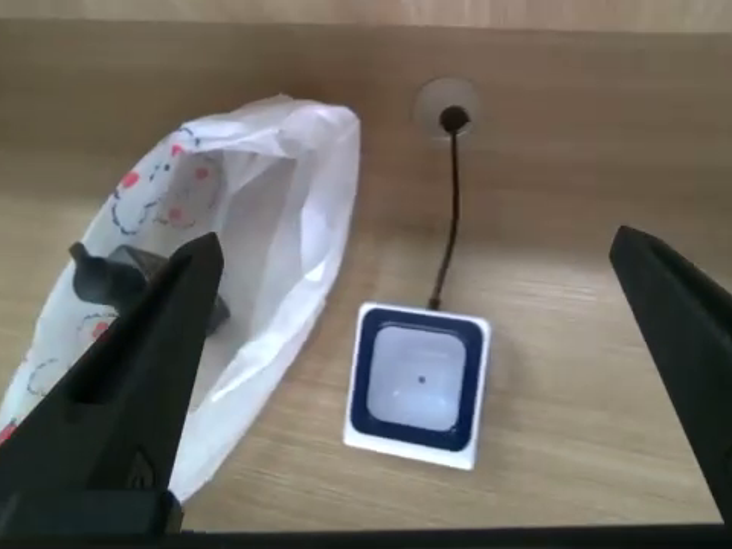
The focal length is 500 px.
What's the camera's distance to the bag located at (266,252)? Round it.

~44cm

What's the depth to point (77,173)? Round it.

~52cm

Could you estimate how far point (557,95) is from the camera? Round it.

~42cm

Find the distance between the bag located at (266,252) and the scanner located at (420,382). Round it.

~19cm

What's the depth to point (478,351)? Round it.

~33cm

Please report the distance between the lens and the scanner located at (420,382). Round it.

~34cm

